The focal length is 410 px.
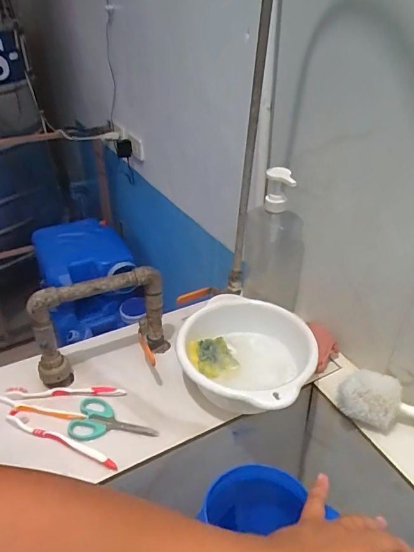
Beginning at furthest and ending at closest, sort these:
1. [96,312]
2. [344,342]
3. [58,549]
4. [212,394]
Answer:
1. [96,312]
2. [344,342]
3. [212,394]
4. [58,549]

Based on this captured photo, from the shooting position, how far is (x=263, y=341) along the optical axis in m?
0.686

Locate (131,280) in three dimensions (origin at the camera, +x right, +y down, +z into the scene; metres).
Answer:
(-0.111, 0.007, 0.598)

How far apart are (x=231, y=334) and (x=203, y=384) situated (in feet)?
0.539

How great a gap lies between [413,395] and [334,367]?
0.413ft

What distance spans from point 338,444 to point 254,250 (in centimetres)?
33.8

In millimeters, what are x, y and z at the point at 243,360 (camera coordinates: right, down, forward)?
(60, 139, 670)

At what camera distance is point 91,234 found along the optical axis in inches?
63.32

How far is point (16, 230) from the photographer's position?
1.748m

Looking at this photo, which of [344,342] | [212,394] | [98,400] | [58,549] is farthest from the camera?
[344,342]

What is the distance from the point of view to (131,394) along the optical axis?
62.1cm

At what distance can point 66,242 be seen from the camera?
1635 millimetres

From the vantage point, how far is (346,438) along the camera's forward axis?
0.602m

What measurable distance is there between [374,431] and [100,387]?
40.4 centimetres

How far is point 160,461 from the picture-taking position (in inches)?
21.68

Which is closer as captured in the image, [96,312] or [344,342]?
[344,342]

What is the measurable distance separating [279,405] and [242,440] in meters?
0.135

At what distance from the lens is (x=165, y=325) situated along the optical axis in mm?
767

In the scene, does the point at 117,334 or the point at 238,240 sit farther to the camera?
the point at 117,334

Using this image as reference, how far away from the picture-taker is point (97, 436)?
0.559 meters

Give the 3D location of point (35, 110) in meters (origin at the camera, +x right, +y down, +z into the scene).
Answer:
(-0.720, -0.696, 1.712)

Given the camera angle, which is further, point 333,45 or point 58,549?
point 333,45

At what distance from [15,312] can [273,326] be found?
1.542m
